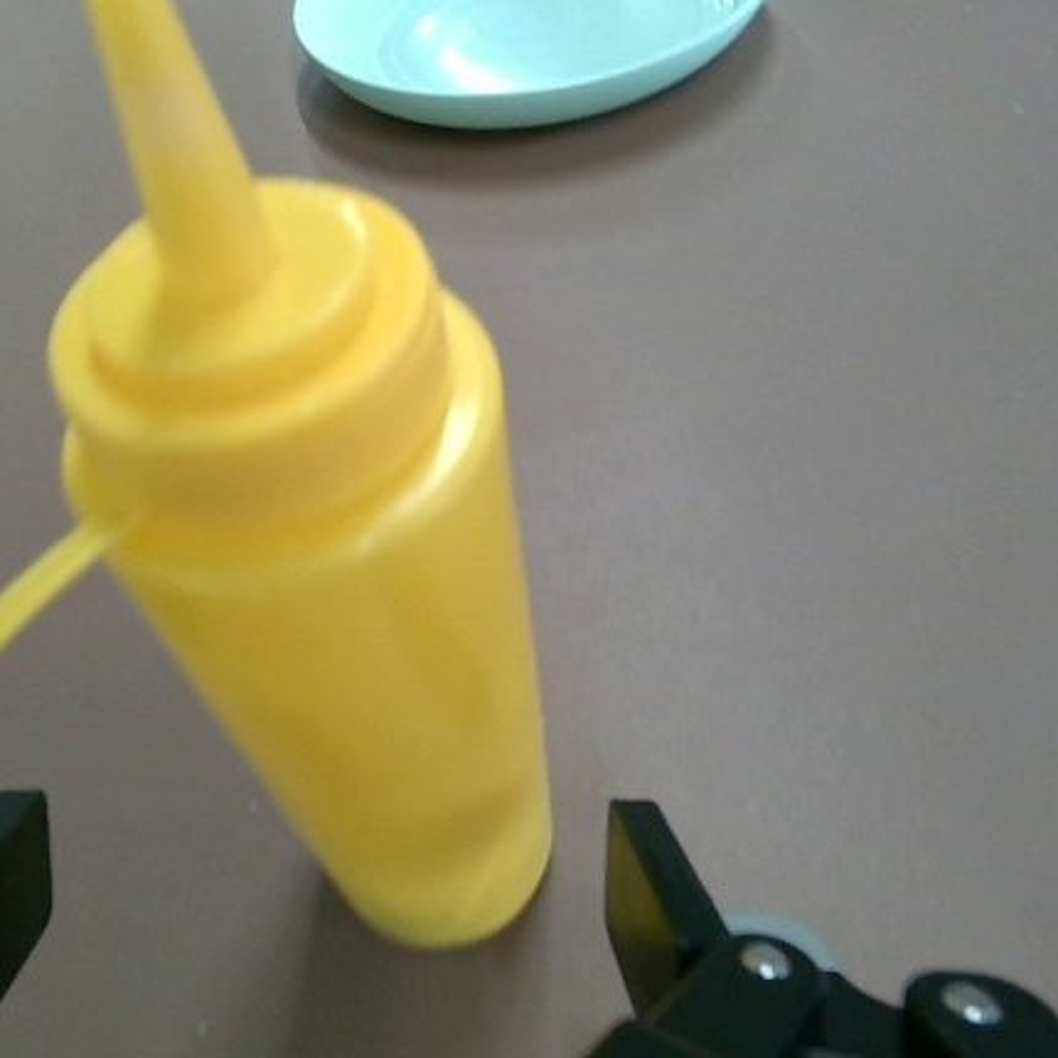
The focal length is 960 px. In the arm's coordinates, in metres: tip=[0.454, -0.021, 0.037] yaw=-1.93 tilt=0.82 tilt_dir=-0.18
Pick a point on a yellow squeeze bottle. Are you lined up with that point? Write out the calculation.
Yellow squeeze bottle: at (281, 399)
Going straight down, the gripper lands at: (336, 818)
Error right in the picture ≈ 0.021 m, after correcting for the viewing angle (in raw pixels, the point is left of the landing spot)
Error up in the picture ≈ -0.003 m
Picture right, in the arm's axes = (cos(yaw), sin(yaw)) = (cos(-1.93), sin(-1.93)) = (-0.352, -0.936)
Picture up, in the arm's axes = (-sin(yaw), cos(yaw)) = (0.936, -0.352)
Move = error right × picture right + error up × picture up = 0.021 × (-0.352, -0.936) + (-0.003) × (0.936, -0.352) = (-0.010, -0.019) m
New position = tip + move = (0.454, -0.021) + (-0.010, -0.019) = (0.444, -0.040) m
Length of the move = √((-0.010)² + (-0.019)²) = 0.021 m
Lined up (within 0.02 m)? 0.021 ≥ 0.02, so no
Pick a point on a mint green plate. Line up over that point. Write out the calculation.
Mint green plate: at (510, 1)
Going straight down, the gripper lands at: (336, 818)
Error right in the picture ≈ 0.059 m
Error up in the picture ≈ 0.367 m
Picture right, in the arm's axes = (cos(yaw), sin(yaw)) = (cos(-1.93), sin(-1.93)) = (-0.352, -0.936)
Picture up, in the arm's axes = (-sin(yaw), cos(yaw)) = (0.936, -0.352)
Move = error right × picture right + error up × picture up = 0.059 × (-0.352, -0.936) + 0.367 × (0.936, -0.352) = (0.323, -0.184) m
New position = tip + move = (0.454, -0.021) + (0.323, -0.184) = (0.777, -0.205) m
Length of the move = √(0.323² + (-0.184)²) = 0.372 m
Already lined up (within 0.02 m)? 0.372 ≥ 0.02, so no
